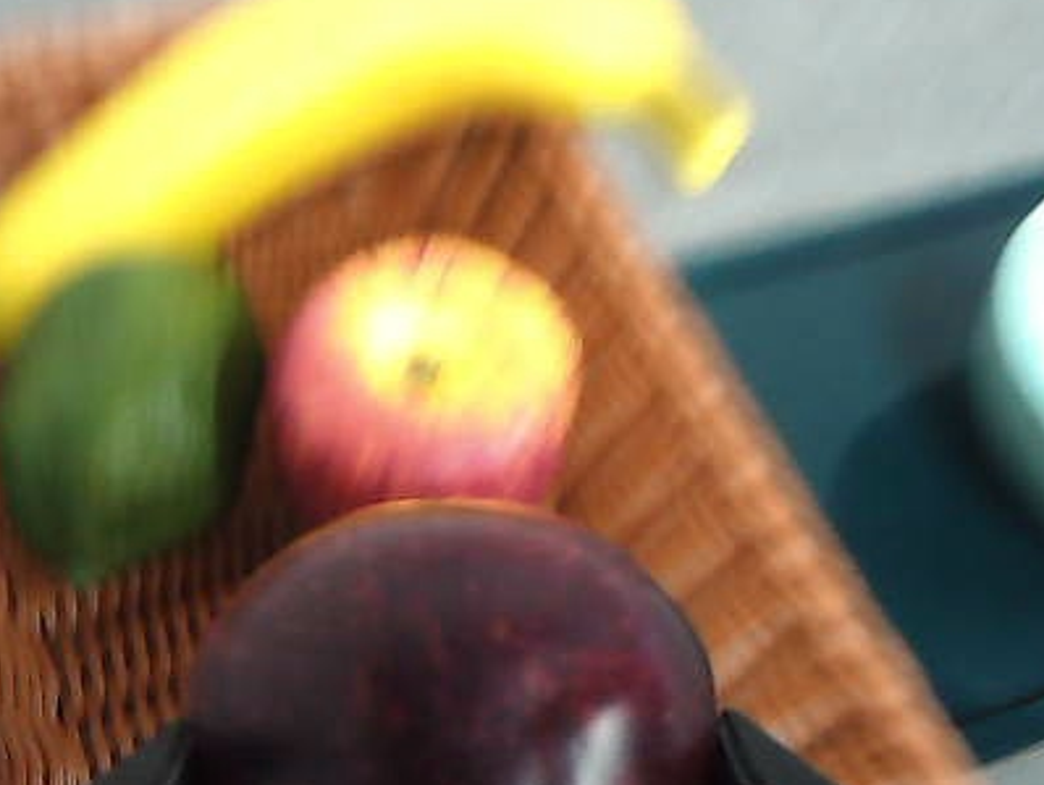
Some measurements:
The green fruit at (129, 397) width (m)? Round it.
0.06 metres
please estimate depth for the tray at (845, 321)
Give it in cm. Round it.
36 centimetres
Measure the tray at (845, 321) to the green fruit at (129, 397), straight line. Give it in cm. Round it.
22 centimetres
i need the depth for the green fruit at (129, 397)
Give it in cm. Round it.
25 centimetres
